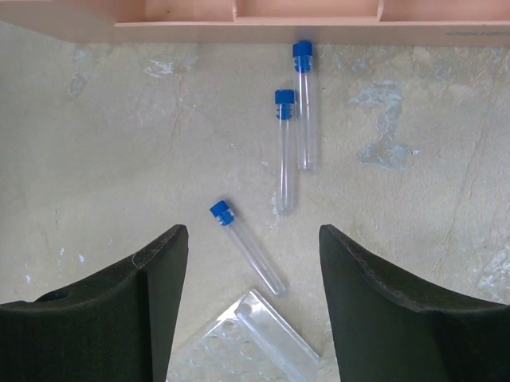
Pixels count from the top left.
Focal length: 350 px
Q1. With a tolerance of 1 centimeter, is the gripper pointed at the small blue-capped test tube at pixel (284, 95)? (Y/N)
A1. N

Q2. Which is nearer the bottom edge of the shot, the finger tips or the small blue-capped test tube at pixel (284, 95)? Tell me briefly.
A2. The finger tips are closer to the bottom edge than the small blue-capped test tube at pixel (284, 95).

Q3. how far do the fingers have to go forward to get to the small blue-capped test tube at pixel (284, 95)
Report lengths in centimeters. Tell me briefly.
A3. Close to 11.3 centimeters.

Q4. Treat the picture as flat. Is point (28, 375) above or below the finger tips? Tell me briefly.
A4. Point (28, 375) appears below the finger tips in the picture.

